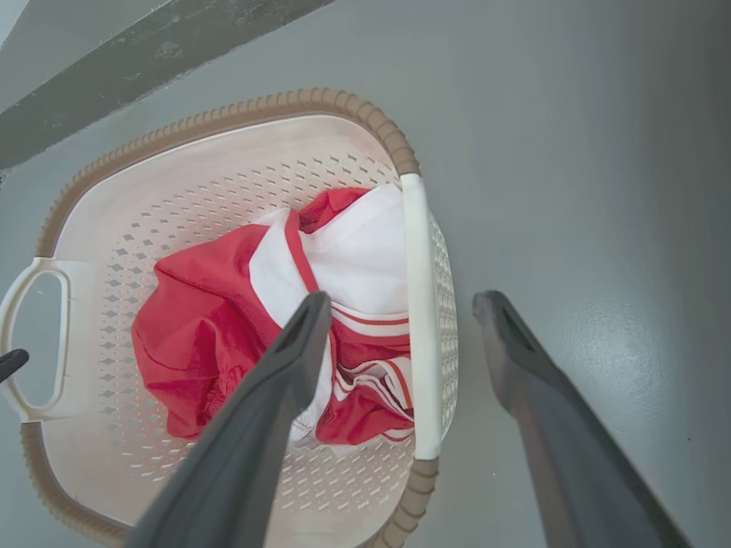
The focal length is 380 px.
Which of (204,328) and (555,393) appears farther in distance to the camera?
(204,328)

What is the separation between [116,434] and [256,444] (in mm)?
285

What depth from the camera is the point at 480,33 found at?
28.8 cm

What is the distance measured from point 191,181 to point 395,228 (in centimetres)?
14.5

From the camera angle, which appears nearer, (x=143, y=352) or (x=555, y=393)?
(x=555, y=393)

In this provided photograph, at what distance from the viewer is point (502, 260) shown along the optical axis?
0.261 m

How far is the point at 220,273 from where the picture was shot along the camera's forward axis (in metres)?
0.262

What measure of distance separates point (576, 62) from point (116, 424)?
0.433 metres

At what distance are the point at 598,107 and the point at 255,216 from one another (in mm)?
263

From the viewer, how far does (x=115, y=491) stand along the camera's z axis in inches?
9.54

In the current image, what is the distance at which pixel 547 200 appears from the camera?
10.00 inches

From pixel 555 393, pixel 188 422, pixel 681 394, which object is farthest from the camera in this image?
pixel 188 422

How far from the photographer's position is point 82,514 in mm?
207

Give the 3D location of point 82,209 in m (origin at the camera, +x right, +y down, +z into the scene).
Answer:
(-0.191, -0.044, 0.259)

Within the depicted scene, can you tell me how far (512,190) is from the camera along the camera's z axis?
26.5cm

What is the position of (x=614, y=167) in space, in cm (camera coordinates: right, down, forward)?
(16.7, -7.2, 23.7)

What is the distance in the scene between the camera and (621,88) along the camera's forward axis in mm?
239
